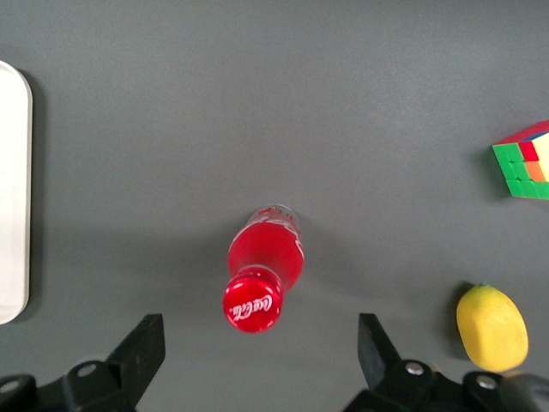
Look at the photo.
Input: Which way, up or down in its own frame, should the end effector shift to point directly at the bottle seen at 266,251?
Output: up
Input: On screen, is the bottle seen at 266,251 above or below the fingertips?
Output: above
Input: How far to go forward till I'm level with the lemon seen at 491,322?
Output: roughly 5.4 inches
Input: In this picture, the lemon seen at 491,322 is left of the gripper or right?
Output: right
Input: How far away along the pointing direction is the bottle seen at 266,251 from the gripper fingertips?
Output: roughly 2.0 inches
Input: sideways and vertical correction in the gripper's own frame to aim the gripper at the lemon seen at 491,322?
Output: 8.0 inches right and 2.8 inches down
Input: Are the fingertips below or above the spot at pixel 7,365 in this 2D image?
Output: above
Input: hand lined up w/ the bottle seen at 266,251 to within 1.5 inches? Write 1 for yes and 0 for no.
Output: 1
